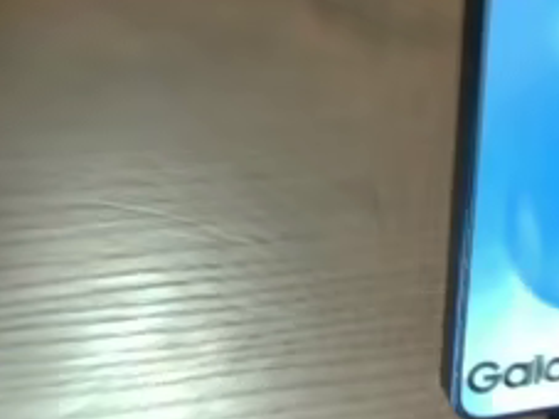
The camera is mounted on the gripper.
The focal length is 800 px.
How much further from the lens than pixel (210, 161) is pixel (397, 375) in centimetres? Round it.
approx. 3 cm

How far is pixel (392, 378) from where the picture was taken in centimetres? Round it.
approx. 19 cm

Need depth of pixel (178, 296) from the camera. Report lengths in centimetres. Round it.
approx. 17 cm

What is the distance between the camera and pixel (385, 139) in centimetres? Round it.
approx. 17 cm

